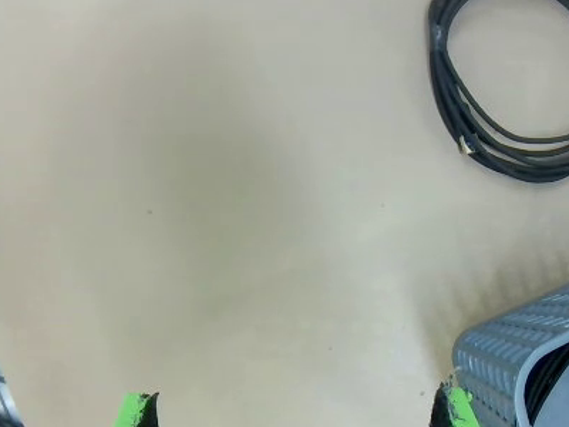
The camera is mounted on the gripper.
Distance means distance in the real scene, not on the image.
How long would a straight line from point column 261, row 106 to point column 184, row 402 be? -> roughly 205 mm
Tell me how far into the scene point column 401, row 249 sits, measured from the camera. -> roughly 333 mm
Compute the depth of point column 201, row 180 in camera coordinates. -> roughly 338 mm
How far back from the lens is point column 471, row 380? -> roughly 285 mm
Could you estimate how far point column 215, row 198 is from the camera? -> roughly 337 mm
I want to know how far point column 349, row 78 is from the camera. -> roughly 344 mm
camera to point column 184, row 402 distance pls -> roughly 324 mm
